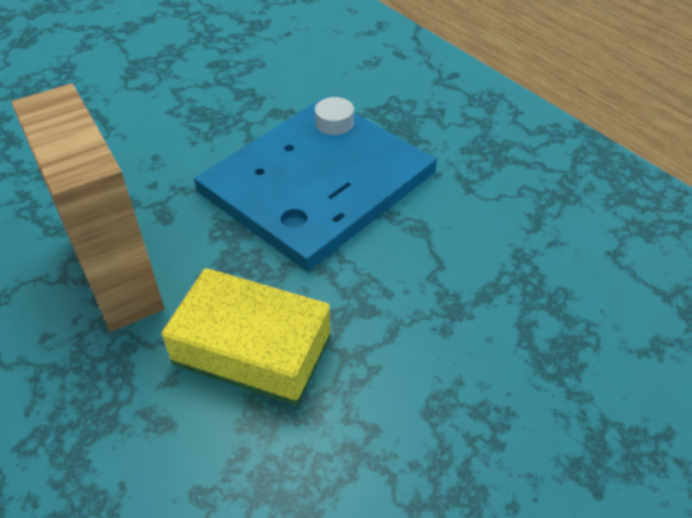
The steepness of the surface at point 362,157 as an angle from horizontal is 0 deg.
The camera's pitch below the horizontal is 48 deg.
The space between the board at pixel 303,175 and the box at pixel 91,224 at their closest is 6.8cm.
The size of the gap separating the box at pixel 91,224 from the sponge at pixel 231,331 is 2.7cm.
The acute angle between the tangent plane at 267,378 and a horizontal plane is 90 deg.
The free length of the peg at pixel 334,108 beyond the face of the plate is 1.5cm.
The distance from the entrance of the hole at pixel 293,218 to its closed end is 0.9cm.
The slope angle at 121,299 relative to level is 90 deg.
